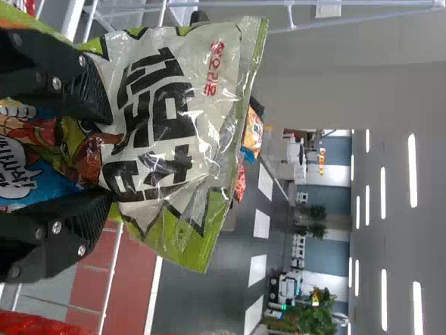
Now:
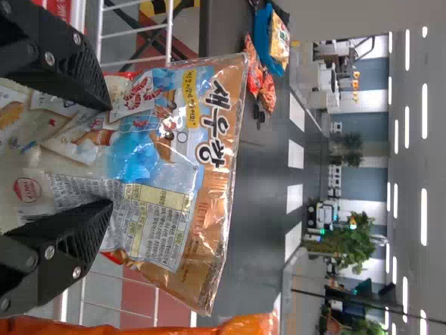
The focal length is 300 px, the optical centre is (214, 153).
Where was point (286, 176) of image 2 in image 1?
[251, 246]
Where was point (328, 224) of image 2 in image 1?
[290, 299]
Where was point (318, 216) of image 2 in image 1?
[280, 289]
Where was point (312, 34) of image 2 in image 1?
[284, 122]
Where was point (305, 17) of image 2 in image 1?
[278, 108]
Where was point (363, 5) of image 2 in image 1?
[330, 106]
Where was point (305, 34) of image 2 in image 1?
[277, 122]
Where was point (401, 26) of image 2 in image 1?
[364, 126]
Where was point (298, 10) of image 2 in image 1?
[275, 100]
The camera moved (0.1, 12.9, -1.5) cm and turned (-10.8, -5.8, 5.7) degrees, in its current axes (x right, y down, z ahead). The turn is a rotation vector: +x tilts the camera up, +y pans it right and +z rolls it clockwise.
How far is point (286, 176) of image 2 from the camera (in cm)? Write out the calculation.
Same point in image 1: (251, 246)
Lens distortion: small
With the camera's turn undone = (251, 246) rotated by (10.8, 5.8, -5.7) degrees = (287, 182)
Parallax in y = 182 − 176 = 6 px, too small to triangulate
Depth ≈ 565.3 cm
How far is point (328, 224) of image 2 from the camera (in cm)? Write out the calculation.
Same point in image 1: (290, 299)
Lens distortion: small
With the camera's turn undone = (290, 299) rotated by (10.8, 5.8, -5.7) degrees = (328, 229)
Parallax in y = 229 − 224 = 5 px, too small to triangulate
Depth ≈ 785.4 cm
